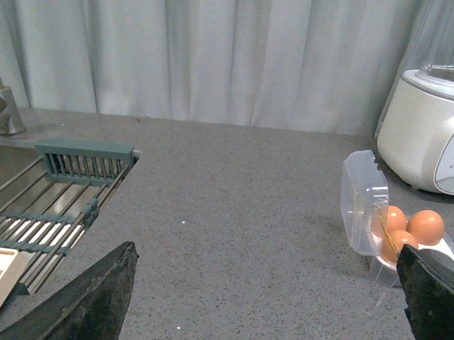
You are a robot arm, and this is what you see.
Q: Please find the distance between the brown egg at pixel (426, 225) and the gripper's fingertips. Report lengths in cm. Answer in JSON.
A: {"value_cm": 35.7}
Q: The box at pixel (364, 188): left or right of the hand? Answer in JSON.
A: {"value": "right"}
